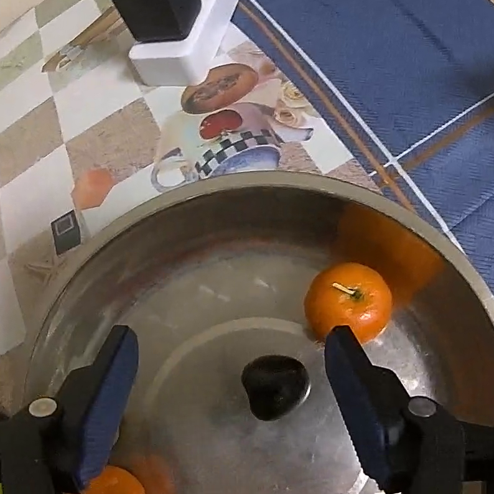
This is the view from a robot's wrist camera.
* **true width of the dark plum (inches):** 1.1
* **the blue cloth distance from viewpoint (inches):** 8.3
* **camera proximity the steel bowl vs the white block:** steel bowl
